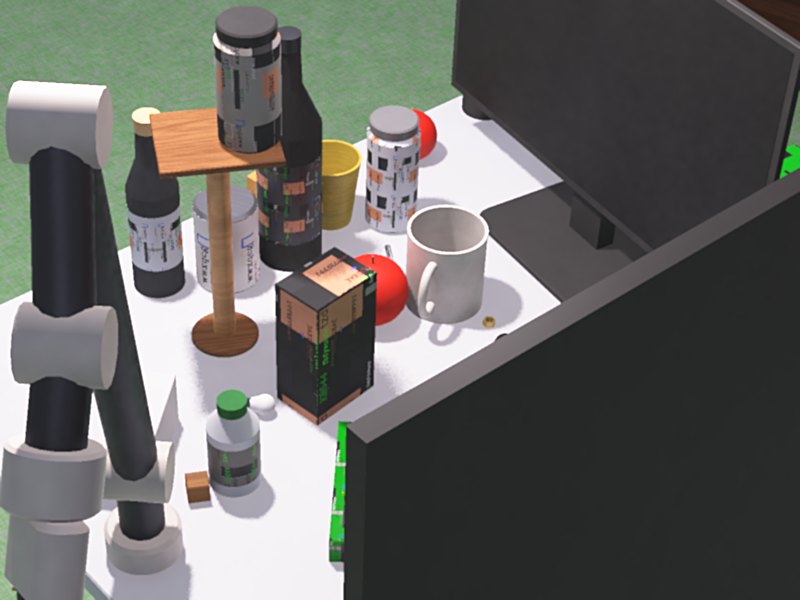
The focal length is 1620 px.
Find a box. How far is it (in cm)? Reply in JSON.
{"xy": [325, 334], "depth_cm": 164.7}
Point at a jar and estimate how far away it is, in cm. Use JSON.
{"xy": [248, 79], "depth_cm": 156.9}
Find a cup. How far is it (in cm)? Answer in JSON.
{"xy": [339, 183], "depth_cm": 192.9}
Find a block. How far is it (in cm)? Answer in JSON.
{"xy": [197, 486], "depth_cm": 161.4}
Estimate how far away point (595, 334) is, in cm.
112.0
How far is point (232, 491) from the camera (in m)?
1.630
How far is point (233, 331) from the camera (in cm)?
181.1
